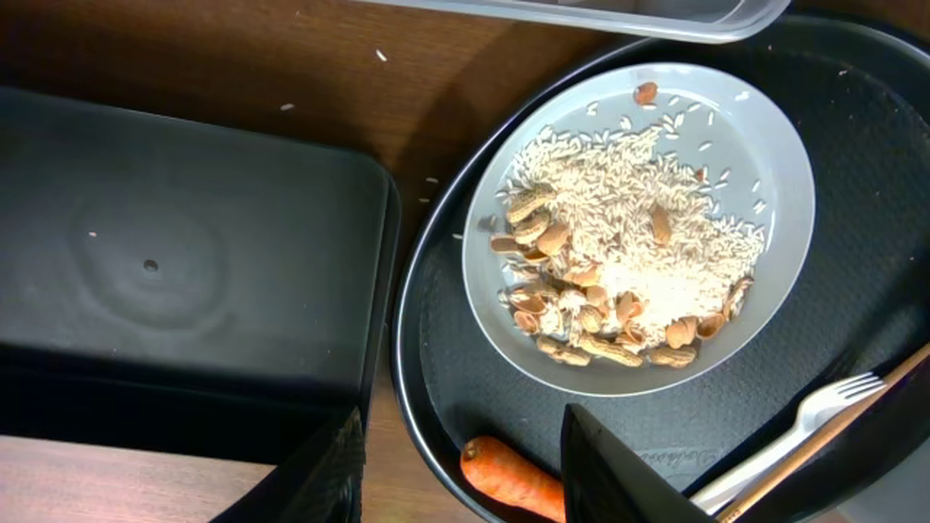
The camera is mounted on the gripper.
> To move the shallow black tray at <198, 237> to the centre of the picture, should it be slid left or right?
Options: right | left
right
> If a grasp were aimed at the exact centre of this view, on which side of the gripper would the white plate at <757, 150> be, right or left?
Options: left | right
right
